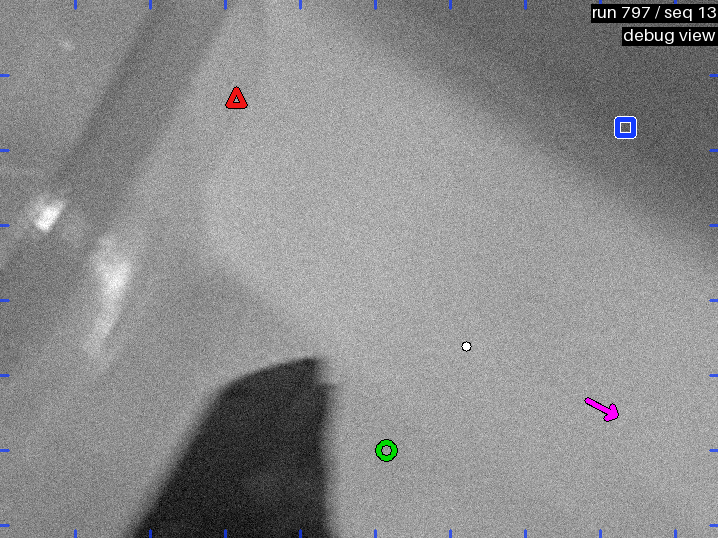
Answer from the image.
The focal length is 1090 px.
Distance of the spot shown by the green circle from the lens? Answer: Approximately 0.153 m.
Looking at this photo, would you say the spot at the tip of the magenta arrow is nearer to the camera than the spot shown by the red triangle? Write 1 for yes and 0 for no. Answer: 1
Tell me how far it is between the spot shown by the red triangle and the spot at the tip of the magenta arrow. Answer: Approximately 0.088 m.
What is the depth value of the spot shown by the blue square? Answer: 0.179 m.
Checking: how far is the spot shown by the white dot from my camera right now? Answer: It's roughly 0.161 m from the lens.
